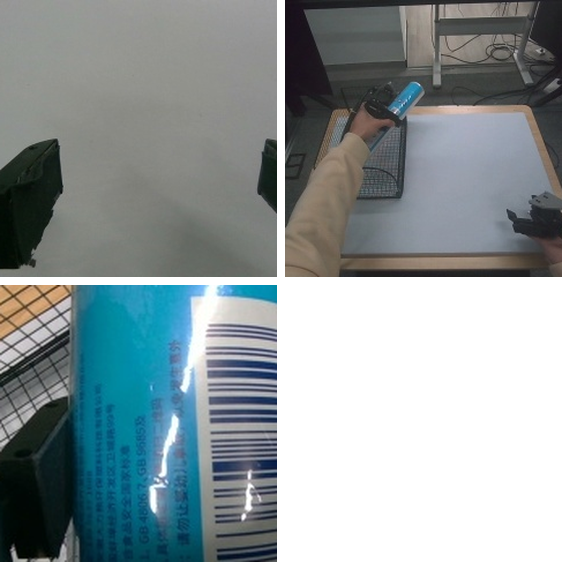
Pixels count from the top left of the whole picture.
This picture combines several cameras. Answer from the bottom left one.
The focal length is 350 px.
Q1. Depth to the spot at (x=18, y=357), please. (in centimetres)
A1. approximately 24.6 cm

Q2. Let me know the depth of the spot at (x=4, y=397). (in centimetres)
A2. approximately 24.4 cm

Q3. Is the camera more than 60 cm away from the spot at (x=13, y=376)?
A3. no

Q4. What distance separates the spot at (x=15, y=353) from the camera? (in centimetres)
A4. approximately 24.8 cm

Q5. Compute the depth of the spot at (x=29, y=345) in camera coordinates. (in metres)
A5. approximately 0.245 m

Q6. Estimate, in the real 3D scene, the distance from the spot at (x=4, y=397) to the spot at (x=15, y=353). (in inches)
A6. approximately 1.2 in

